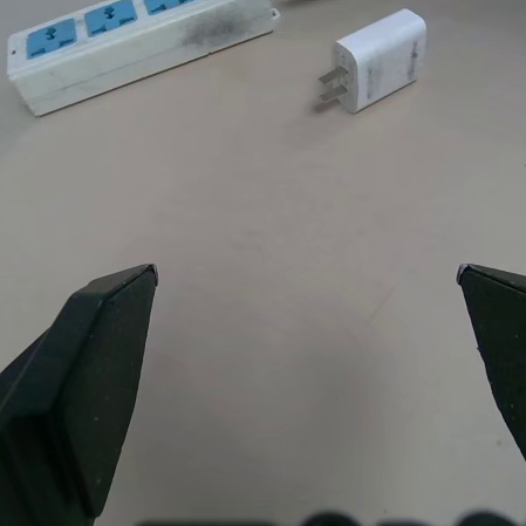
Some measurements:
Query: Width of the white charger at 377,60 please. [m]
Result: Roughly 0.050 meters.
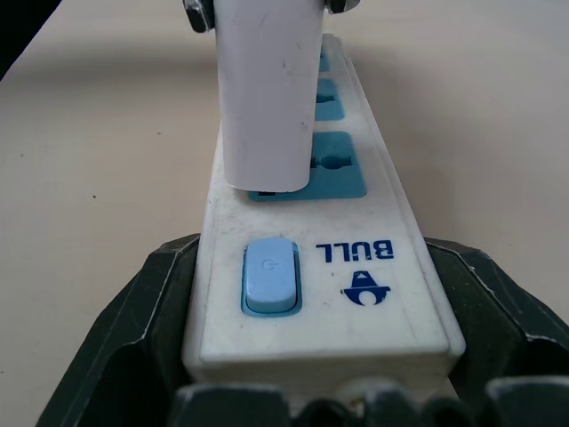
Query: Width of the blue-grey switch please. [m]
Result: Roughly 0.011 meters.
